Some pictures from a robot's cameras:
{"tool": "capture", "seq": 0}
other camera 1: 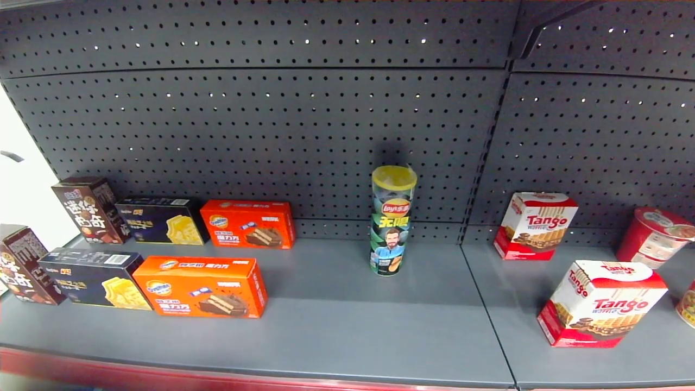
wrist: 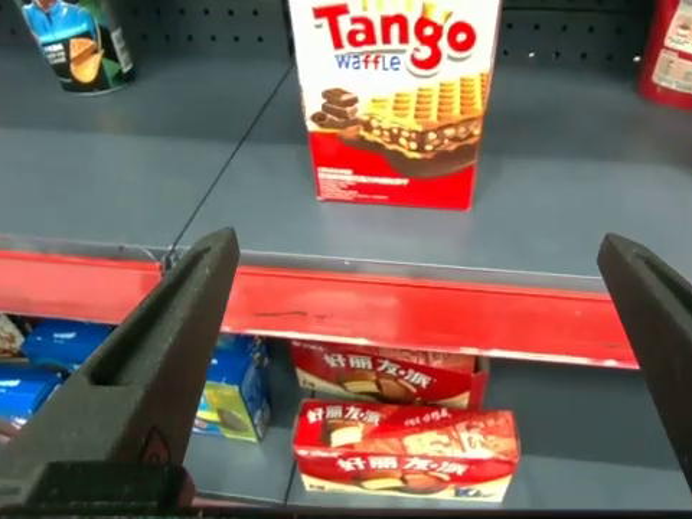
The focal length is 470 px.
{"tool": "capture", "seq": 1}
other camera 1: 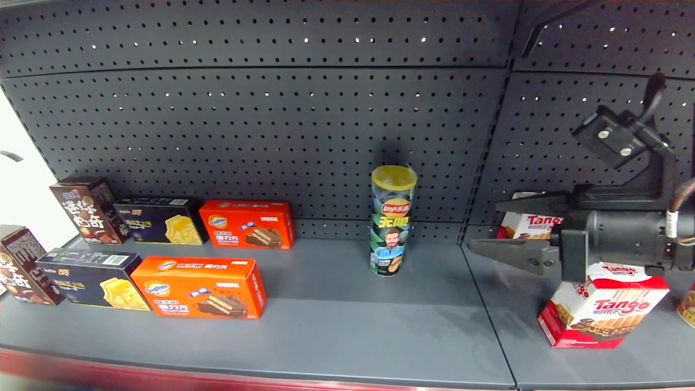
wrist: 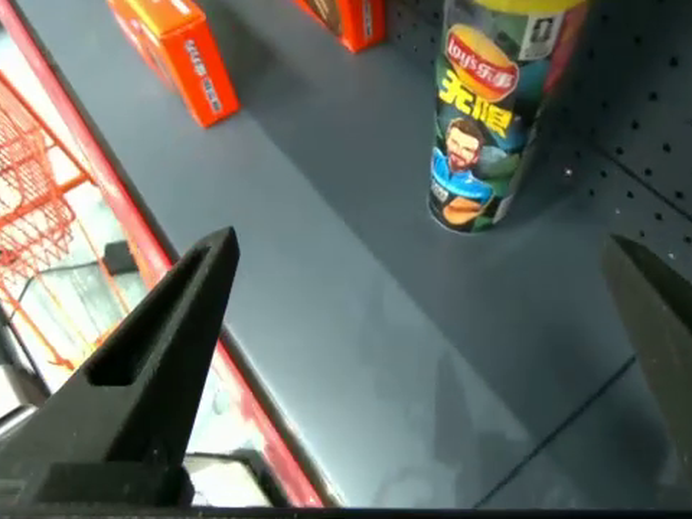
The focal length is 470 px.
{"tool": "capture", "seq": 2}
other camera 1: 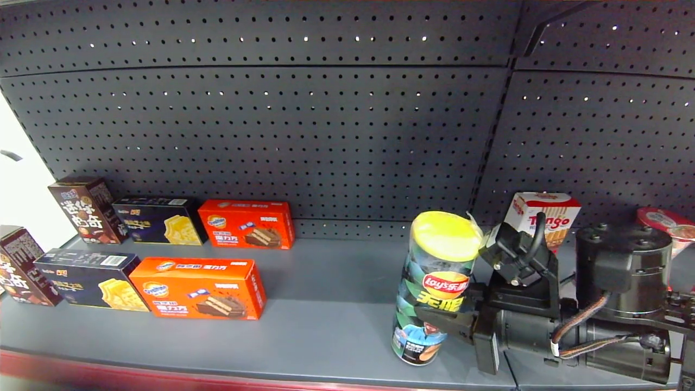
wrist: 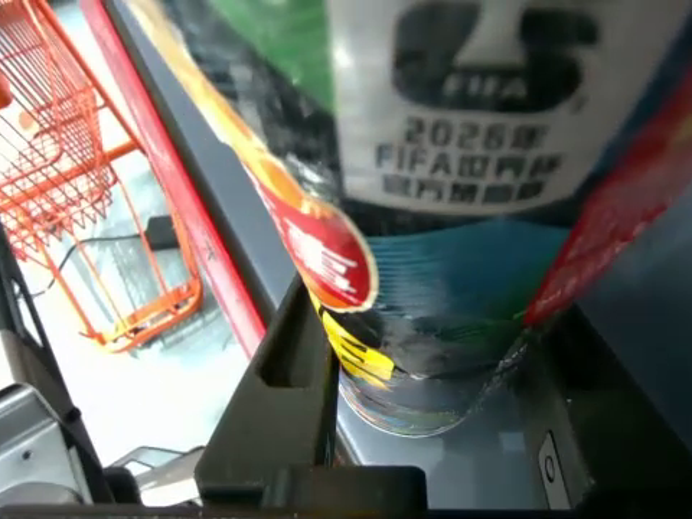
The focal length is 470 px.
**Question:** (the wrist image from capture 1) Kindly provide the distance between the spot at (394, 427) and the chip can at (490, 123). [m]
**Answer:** 0.207

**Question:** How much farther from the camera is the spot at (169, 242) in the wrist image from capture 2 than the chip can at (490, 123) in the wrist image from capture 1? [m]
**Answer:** 1.050

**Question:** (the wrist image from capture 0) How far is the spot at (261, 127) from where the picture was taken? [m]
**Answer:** 0.383

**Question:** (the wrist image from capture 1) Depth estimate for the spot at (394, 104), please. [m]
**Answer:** 0.472

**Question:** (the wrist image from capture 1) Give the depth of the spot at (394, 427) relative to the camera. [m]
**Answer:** 0.323

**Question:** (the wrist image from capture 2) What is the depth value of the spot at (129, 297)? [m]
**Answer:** 1.354

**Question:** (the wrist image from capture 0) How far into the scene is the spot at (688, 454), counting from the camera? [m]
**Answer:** 0.081

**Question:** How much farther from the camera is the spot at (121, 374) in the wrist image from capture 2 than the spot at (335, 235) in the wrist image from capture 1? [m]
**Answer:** 0.905

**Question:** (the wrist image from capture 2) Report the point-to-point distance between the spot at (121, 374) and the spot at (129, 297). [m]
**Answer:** 0.203

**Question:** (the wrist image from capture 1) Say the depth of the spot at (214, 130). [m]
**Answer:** 0.470

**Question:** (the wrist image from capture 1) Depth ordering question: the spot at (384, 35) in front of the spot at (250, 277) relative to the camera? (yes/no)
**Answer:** no

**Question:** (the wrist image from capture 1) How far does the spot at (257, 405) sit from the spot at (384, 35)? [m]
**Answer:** 0.393

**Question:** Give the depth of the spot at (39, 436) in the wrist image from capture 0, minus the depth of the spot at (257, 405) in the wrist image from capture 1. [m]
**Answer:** -0.268

